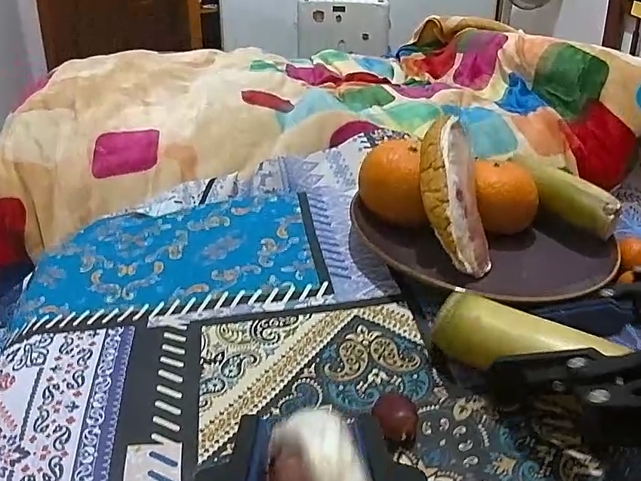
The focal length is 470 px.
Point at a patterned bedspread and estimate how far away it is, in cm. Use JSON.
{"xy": [65, 411], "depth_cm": 20.5}
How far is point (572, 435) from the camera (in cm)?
18.7
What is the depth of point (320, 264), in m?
0.297
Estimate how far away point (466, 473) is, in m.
0.178
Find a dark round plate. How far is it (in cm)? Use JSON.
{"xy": [551, 262], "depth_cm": 28.5}
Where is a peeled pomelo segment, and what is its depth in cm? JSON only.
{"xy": [446, 159], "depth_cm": 25.7}
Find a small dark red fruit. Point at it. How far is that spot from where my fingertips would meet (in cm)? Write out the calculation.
Where the fingertips would meet: at (311, 432), depth ≈ 13.1 cm
Small dark red fruit: at (396, 411), depth ≈ 19.0 cm
Forward = object depth − fingertip depth = 19.0 − 13.1 = 5.9 cm
Right of the fingertips ≈ 3.5 cm
Down from the fingertips ≈ 0.8 cm
Distance = √(forward² + right² + down²) = √(5.9² + 3.5² + 0.8²) = 6.9 cm
